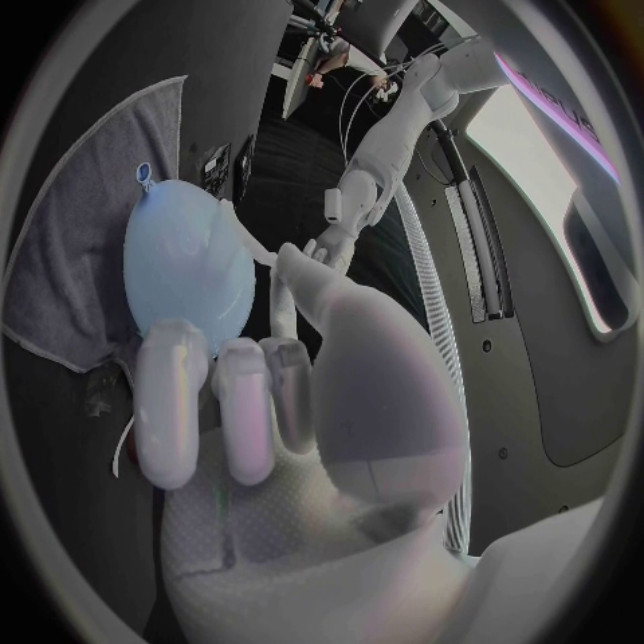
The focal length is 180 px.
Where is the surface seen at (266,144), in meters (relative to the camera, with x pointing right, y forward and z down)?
(-0.478, 1.358, -1.350)

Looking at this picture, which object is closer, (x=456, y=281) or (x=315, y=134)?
(x=456, y=281)

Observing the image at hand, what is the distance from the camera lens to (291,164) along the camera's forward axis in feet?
4.600

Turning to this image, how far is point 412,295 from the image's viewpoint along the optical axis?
1.613m

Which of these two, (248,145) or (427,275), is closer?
(248,145)

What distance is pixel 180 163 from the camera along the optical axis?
0.195m

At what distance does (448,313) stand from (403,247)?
2.640 feet

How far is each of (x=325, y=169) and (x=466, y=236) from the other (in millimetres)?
1662

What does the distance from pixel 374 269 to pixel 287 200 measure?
820mm

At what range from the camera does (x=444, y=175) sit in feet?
5.006

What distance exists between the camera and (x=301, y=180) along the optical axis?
1.372 m

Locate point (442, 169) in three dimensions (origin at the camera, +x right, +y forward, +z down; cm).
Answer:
(151.1, 156.1, -146.4)

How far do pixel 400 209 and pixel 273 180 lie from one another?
1.860 meters

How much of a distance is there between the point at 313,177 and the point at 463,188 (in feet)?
4.582

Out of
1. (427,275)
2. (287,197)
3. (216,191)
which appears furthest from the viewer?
(427,275)

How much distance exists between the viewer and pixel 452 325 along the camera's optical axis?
1.331 metres

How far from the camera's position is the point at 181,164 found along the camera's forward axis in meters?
0.200

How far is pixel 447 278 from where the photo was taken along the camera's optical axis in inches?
57.17

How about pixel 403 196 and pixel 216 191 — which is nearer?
pixel 216 191

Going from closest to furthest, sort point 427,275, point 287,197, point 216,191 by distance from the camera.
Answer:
point 216,191, point 287,197, point 427,275

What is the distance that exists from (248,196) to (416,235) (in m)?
1.859

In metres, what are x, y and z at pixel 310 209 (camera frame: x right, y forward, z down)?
(-0.046, 1.287, -0.688)

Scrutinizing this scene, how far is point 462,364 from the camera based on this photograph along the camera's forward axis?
1.180 m
